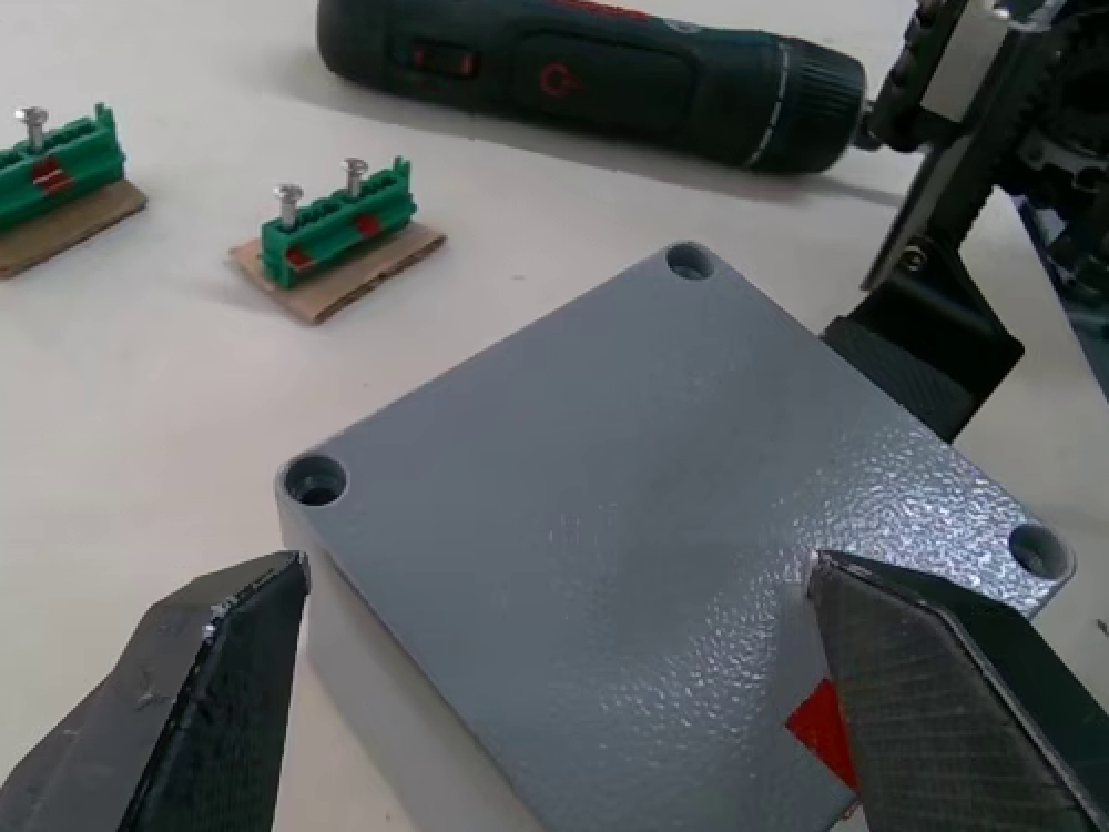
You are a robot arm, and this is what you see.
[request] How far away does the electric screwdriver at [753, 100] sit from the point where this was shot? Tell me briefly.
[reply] The electric screwdriver at [753, 100] lies at roughly 0.263 m from the camera.
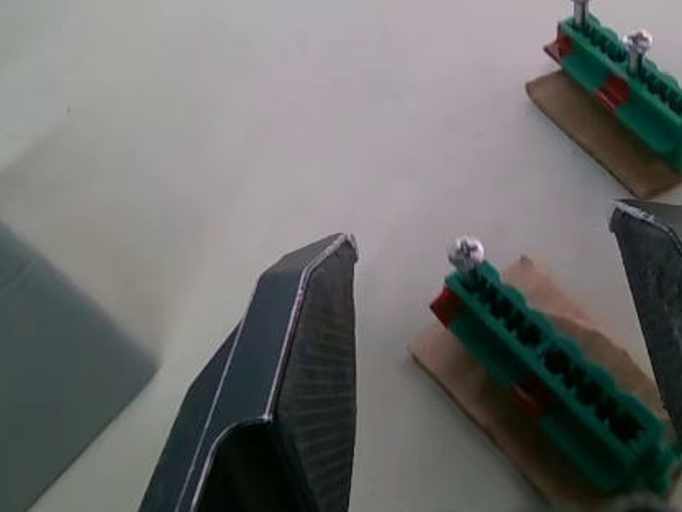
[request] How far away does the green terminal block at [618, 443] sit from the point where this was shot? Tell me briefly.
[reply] The green terminal block at [618, 443] lies at roughly 0.095 m from the camera.
